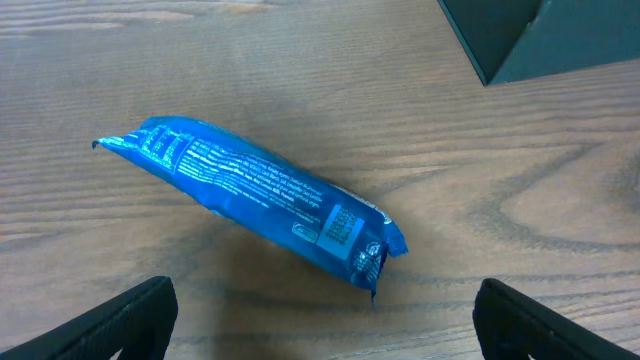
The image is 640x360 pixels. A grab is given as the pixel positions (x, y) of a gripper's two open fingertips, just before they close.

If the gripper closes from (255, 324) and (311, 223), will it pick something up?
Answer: No

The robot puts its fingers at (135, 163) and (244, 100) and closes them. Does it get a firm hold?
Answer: No

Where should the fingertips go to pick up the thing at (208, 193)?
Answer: [[227, 242], [286, 154]]

